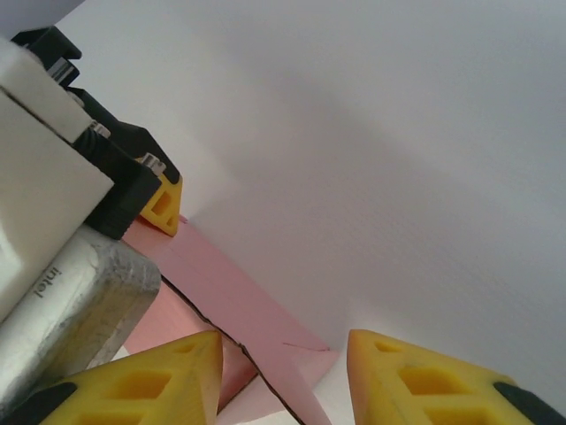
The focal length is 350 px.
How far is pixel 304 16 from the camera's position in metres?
0.341

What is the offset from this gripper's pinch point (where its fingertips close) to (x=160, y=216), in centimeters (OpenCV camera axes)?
(-6.6, -3.3, 8.8)

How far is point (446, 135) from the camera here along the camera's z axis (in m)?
0.241

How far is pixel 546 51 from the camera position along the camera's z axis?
246mm

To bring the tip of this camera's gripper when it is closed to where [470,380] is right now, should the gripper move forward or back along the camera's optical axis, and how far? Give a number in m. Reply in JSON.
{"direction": "back", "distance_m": 0.029}

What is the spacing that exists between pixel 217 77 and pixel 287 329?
251mm

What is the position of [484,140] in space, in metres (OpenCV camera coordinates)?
(0.135, -0.048, 0.231)

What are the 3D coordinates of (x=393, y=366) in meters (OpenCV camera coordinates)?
(0.022, 0.032, 0.070)

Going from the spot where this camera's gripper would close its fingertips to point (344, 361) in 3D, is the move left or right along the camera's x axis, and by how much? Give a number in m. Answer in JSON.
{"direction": "right", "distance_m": 0.034}

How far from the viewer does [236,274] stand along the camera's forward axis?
237 millimetres

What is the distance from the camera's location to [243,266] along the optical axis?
0.796ft

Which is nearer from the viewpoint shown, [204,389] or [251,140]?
[204,389]

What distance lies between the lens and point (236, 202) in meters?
0.268

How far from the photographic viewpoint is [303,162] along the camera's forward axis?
266mm

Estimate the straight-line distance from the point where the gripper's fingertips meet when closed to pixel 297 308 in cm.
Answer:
12.8

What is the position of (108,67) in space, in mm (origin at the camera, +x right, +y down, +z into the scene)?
(-210, -172, 407)

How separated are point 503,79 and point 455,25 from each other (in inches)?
2.74

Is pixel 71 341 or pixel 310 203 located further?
pixel 310 203

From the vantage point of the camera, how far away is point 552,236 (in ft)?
0.637

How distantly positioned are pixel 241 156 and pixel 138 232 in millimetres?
139

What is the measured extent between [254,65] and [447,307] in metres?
0.268

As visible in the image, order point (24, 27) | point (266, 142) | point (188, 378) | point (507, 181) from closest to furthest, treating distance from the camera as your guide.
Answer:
point (188, 378), point (507, 181), point (266, 142), point (24, 27)

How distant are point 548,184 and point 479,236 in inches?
2.10

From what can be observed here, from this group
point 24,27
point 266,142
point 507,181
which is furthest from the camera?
point 24,27

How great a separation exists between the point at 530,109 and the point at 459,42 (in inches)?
3.20

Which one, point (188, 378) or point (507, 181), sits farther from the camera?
point (507, 181)

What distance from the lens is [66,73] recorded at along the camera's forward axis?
0.393 feet
